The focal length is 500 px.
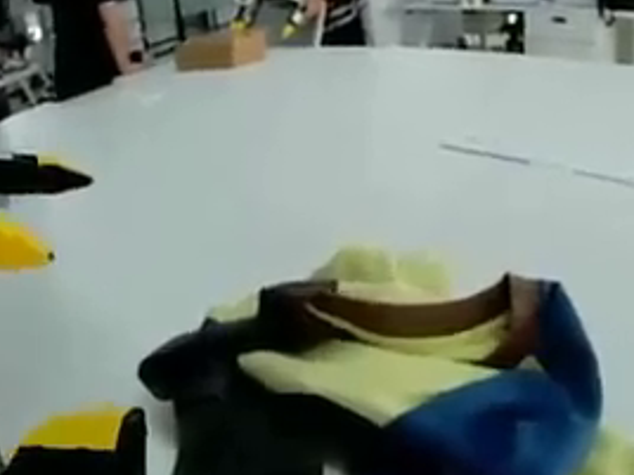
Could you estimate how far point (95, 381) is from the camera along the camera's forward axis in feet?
1.079

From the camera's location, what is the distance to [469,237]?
16.32 inches

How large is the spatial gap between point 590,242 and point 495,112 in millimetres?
383

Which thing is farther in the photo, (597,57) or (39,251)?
(597,57)

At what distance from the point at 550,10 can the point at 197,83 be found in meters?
1.790

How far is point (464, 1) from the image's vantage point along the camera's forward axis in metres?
2.486

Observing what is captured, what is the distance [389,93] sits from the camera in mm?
880

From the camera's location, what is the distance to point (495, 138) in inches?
23.83

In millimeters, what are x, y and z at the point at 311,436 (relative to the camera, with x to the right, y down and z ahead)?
(-6, 107, 256)

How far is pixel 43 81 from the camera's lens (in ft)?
15.603

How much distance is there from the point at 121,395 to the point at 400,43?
308.2 centimetres

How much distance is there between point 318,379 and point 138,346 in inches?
6.68

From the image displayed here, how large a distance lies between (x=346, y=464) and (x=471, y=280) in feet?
0.595

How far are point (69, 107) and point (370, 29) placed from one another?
203.0 centimetres

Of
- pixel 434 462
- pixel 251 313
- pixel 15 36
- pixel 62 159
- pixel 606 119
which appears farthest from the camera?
pixel 15 36

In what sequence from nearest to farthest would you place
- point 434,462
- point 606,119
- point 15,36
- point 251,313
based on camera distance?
point 434,462 < point 251,313 < point 606,119 < point 15,36

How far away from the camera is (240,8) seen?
1.701 metres

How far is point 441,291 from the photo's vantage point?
0.296 metres

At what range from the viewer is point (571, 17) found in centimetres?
200.5

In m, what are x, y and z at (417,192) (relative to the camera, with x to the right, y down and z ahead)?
(0.104, -0.046, 0.510)

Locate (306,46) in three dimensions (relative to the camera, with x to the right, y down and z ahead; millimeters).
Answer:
(-47, -629, 1578)

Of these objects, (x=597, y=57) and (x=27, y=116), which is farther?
(x=597, y=57)

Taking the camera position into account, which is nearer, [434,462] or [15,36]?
[434,462]
